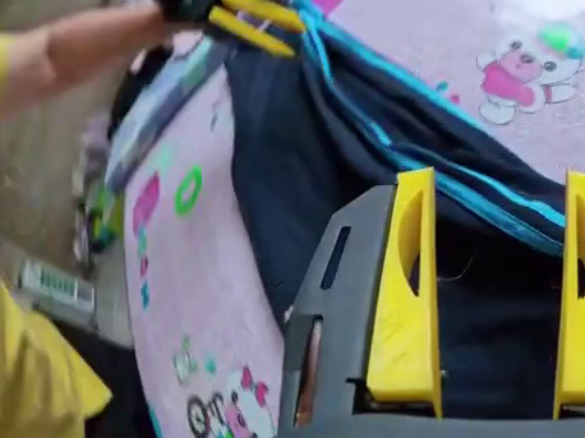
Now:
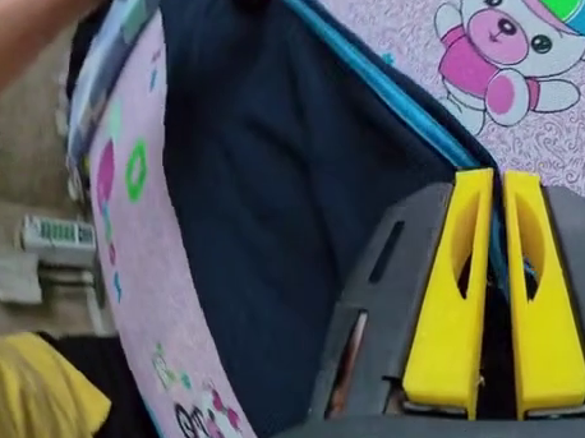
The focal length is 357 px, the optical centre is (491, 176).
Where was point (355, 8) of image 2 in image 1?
[414, 60]
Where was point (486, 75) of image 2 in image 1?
[512, 90]
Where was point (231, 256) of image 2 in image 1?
[295, 234]
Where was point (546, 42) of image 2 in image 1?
[550, 68]
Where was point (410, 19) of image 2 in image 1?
[456, 64]
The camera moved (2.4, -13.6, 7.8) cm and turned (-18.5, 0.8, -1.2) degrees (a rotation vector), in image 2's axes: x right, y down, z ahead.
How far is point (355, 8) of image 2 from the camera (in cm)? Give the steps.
Same point in image 1: (414, 60)
Lens distortion: too large to triangulate
Depth by eye ≈ 30.7 cm
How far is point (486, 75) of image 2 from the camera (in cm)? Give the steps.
Same point in image 1: (512, 90)
Lens distortion: small
Corrected for the turn = (512, 90) rotated by (18.5, -0.8, 1.2) degrees = (513, -47)
Parallax in y = -47 − 75 = -122 px
Pixels from centre = -47 − 176 = -223 px
Depth = (focal length × move down − pixels from centre × move ahead) ÷ parallax = (357 × (-13.6) − (-223) × 7.8) ÷ (-122) = (-4855.2 − (-1739.4)) ÷ (-122) = -3115.8 ÷ (-122) = 25.5 cm
